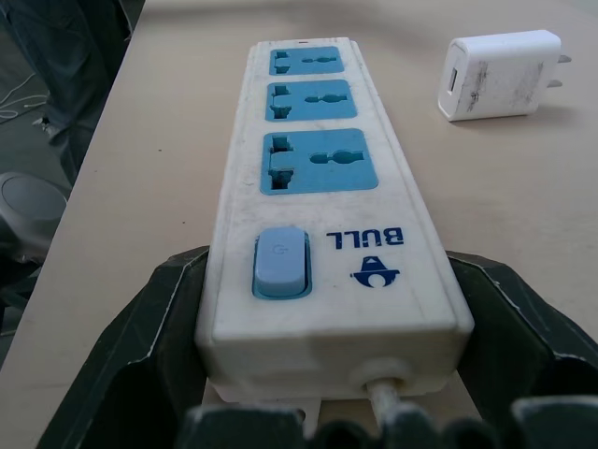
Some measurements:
* **estimated depth of the tan table at (x=524, y=206):** 5 in
* **depth reading for the white charger at (x=503, y=62):** 5 in
* **spatial distance the tan table at (x=524, y=206) to the power strip at (x=326, y=186):** 3 in
* **d(the white charger at (x=503, y=62), the surface at (x=532, y=274)):** 3 in
